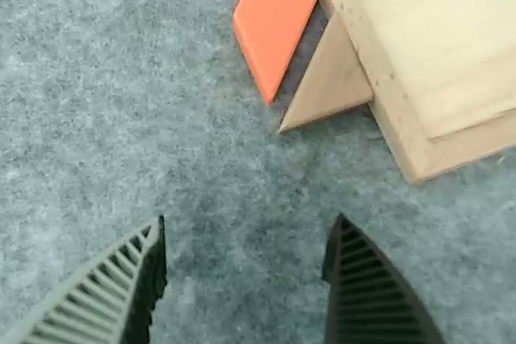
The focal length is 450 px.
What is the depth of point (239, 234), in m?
0.136
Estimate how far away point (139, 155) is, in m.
0.142
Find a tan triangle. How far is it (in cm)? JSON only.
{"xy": [327, 81], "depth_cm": 14.0}
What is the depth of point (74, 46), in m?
0.151
